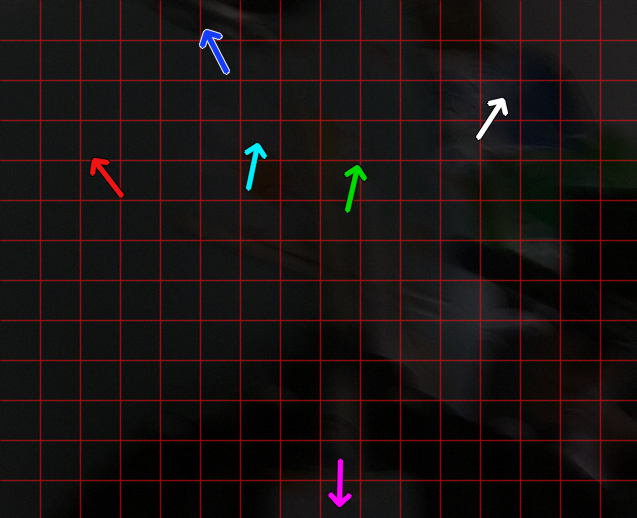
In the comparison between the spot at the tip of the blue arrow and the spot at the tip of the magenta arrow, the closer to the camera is the spot at the tip of the blue arrow.
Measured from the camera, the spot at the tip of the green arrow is 128 millimetres away.
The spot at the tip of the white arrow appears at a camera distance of 271 millimetres.
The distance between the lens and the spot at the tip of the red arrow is 68 millimetres.
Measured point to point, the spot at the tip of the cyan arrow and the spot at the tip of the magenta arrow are 154 millimetres apart.
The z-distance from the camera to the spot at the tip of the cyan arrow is 113 millimetres.
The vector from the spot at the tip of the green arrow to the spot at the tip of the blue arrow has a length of 77 millimetres.
